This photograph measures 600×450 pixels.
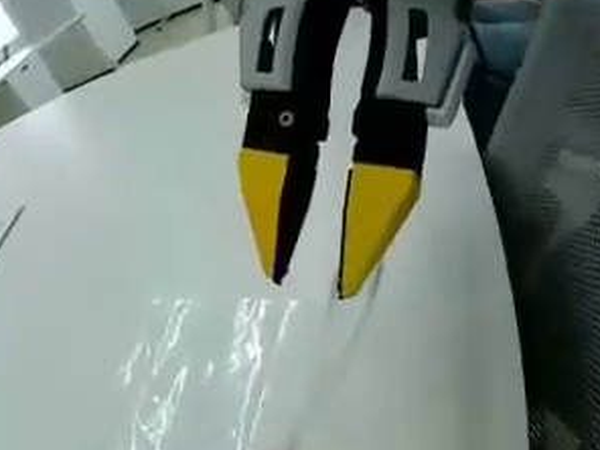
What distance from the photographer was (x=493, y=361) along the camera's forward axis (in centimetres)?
21.0

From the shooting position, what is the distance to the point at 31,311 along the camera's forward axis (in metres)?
0.366

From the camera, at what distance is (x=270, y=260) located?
16.9 cm

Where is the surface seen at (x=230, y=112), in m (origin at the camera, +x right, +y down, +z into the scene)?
(-0.084, -0.138, 0.508)

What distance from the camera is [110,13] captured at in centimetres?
356.1

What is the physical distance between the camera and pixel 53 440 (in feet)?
0.821

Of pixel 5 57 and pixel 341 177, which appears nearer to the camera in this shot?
pixel 341 177

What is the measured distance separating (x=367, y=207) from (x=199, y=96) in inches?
19.41

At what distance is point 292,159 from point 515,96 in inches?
8.61

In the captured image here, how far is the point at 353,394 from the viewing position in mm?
223

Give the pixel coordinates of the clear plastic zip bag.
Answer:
[228, 363]

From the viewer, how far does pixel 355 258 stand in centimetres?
15.3

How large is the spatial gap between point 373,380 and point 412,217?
124 millimetres

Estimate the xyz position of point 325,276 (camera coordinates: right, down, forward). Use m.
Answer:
(0.017, 0.035, 0.288)

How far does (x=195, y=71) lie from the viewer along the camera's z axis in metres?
0.663

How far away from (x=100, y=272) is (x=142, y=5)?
4862 millimetres

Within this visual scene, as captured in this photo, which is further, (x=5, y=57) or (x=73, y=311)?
(x=5, y=57)

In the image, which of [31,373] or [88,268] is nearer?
[31,373]
